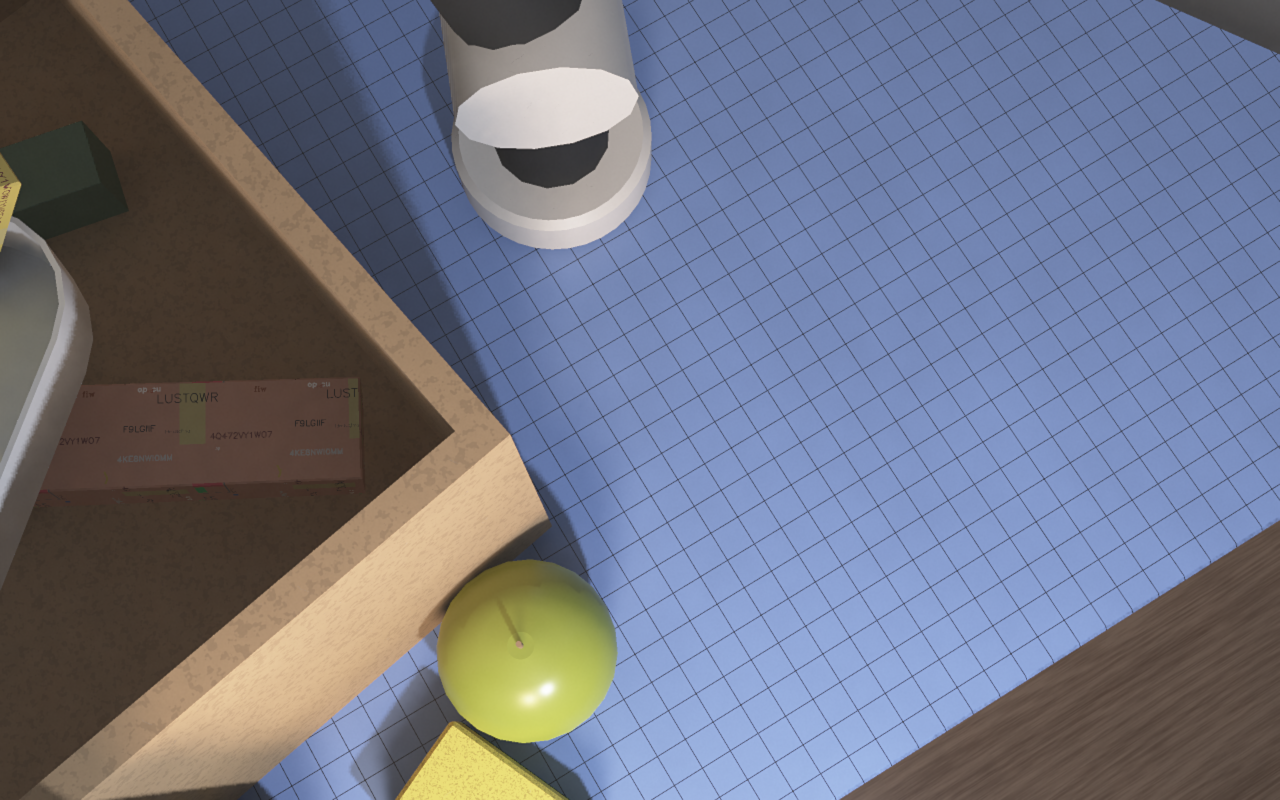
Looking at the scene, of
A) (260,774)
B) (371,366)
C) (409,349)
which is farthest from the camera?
(371,366)

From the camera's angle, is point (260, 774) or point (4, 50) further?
point (4, 50)

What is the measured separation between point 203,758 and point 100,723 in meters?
0.159

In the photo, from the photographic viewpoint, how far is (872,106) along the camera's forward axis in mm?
748

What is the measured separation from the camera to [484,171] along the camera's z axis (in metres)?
0.704

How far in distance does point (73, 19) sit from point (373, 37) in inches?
6.11

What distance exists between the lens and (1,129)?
0.745m

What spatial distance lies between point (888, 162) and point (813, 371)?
11.6 centimetres

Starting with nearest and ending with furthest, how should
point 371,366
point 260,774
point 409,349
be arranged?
point 409,349, point 260,774, point 371,366

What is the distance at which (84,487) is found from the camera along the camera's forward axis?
59.5cm

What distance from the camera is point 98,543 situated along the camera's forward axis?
69.7cm

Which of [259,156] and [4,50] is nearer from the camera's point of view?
[259,156]

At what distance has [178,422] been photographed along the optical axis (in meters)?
0.607

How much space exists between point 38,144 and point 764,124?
35.4 centimetres

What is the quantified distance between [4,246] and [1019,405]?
460mm

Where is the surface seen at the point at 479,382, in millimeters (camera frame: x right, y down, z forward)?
(-78, -9, 717)

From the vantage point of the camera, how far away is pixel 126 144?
0.742 metres

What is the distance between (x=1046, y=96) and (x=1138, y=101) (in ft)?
0.153

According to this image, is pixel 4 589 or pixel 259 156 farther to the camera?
pixel 4 589

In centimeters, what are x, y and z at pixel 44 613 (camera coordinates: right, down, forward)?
(-28.0, 10.0, 69.0)

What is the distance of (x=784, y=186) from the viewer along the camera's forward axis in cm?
73.9

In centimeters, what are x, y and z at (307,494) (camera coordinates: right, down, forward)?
(-14.5, 4.1, 64.2)

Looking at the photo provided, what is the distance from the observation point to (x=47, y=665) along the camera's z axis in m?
0.685
